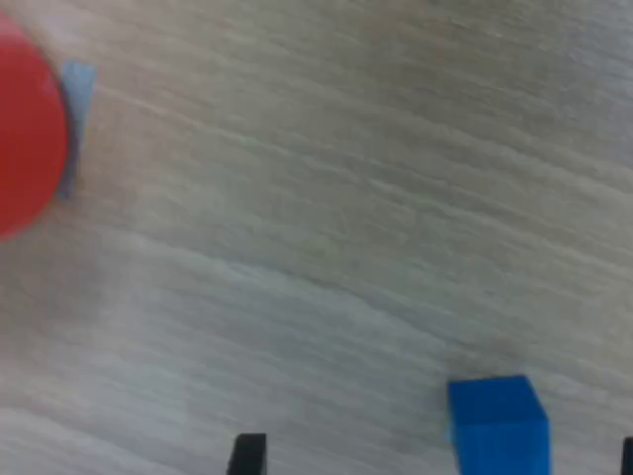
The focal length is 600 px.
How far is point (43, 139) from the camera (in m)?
0.179
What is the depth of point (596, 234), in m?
0.181
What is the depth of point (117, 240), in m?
0.196
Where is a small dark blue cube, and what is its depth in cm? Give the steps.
Position in the image: (499, 418)
Opposite edges: (453, 432), (547, 424)
Span in pixels = √((547 - 453)² + (432 - 424)²) = 94 px
Physical span ≈ 2.6 cm
Depth = focal length × physical span / span in pixels = 600 × 2.6 / 94 = 16.6 cm
